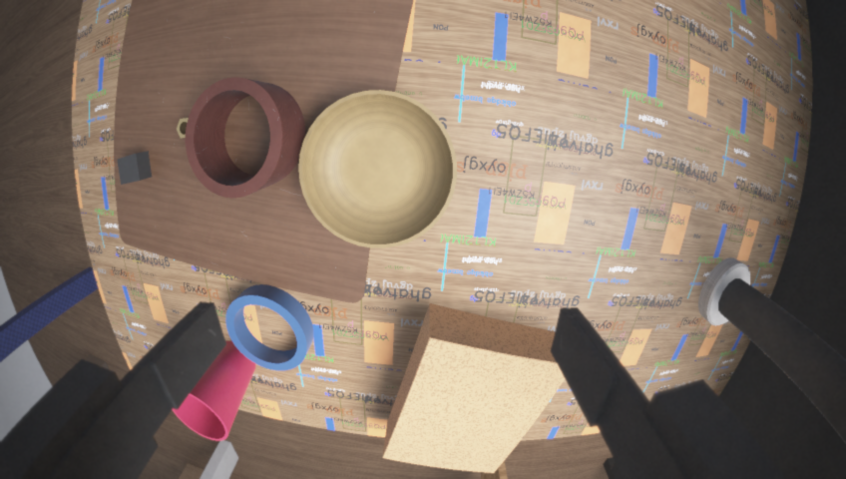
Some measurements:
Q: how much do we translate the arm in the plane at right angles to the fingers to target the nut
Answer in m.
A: left: 0.223, up: 0.074
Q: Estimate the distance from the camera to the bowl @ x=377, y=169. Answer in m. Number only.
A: 0.268
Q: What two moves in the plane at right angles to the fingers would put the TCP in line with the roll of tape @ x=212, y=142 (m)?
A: left: 0.173, up: 0.053
